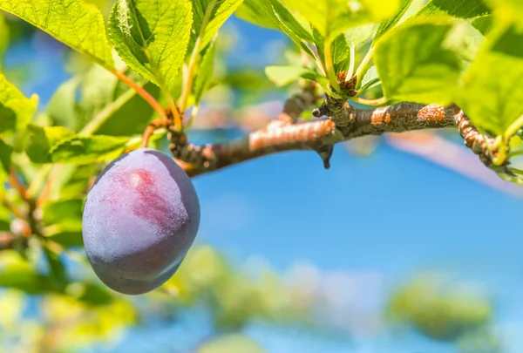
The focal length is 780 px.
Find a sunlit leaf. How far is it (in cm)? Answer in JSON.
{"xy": [417, 62], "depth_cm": 22.0}
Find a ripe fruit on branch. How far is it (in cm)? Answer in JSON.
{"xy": [139, 221], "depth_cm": 27.0}
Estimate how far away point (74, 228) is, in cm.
36.1
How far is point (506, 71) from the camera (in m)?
0.205
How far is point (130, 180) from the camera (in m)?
0.273
